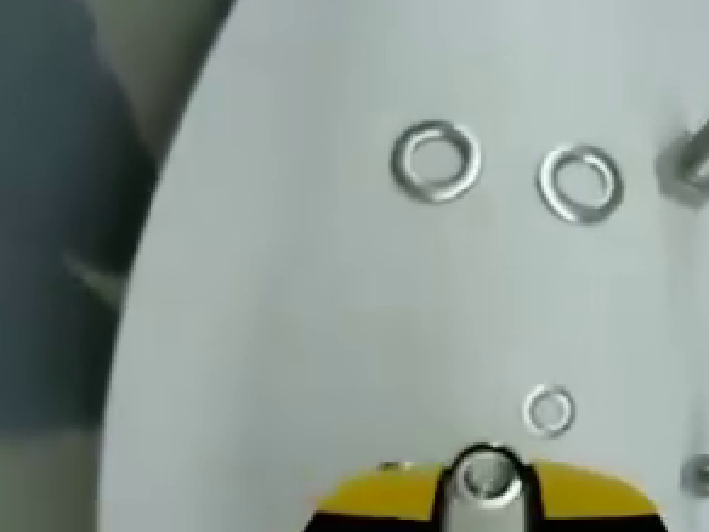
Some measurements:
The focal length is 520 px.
Does the point at (292,236) or the point at (282,499) sit farther from the camera?
A: the point at (292,236)
B: the point at (282,499)

A

Tell me the distance between the point at (479,414) and the point at (292,236).
A: 0.023 m
B: 0.095 m
C: 0.059 m
D: 0.037 m

B

What's the distance from my viewpoint to the point at (479,414)?
A: 0.359 m
B: 0.169 m
C: 0.079 m

B

From the camera, how far is the point at (355,440)?
A: 0.172 m
B: 0.241 m

A

Quick one: depth of the point at (273,409)?
A: 0.179 m
B: 0.340 m

A

